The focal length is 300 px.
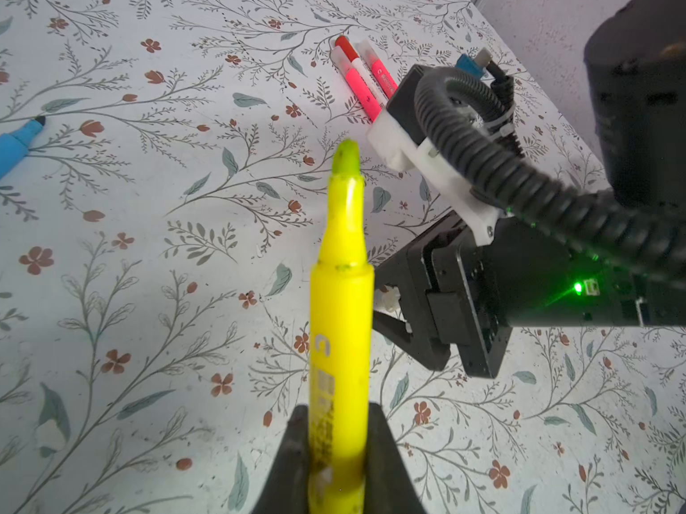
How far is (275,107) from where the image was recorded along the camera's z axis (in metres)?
0.302

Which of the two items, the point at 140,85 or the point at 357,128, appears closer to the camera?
the point at 140,85

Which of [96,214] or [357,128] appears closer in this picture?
[96,214]

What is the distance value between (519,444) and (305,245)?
0.233 metres

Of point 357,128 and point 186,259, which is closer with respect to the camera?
point 186,259

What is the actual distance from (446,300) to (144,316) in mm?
185

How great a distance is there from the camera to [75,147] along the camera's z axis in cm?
22.0

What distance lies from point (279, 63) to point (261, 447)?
0.345 meters

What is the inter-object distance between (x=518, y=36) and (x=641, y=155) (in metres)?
0.674

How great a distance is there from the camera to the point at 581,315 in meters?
0.134

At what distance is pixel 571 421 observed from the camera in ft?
0.905

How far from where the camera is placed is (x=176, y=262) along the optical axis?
0.213 meters

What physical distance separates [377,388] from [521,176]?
0.636 feet

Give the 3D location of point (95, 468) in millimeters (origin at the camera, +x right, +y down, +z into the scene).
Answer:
(-131, 105, 159)

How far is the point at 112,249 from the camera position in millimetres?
202

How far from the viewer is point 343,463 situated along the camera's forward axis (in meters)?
0.069

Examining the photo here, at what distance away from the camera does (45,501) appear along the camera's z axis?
149mm

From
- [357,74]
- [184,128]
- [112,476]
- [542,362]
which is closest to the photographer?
[112,476]

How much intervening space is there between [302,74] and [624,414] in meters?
0.469

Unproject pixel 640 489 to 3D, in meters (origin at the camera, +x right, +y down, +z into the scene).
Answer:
(0.263, 0.192, 0.272)

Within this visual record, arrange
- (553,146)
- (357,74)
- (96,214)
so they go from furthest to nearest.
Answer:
(553,146) > (357,74) > (96,214)

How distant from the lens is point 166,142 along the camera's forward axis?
24.6cm

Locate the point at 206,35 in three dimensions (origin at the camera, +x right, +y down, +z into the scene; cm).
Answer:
(-14.4, -21.9, 30.9)
